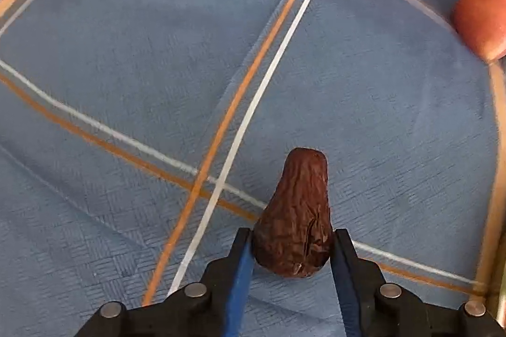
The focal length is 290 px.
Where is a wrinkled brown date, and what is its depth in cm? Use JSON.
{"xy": [294, 219], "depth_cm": 11.2}
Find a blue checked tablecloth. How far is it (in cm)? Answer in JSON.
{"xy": [107, 56], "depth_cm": 13.3}
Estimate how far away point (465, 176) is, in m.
0.18
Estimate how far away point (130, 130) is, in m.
0.13
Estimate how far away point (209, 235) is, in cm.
12.8
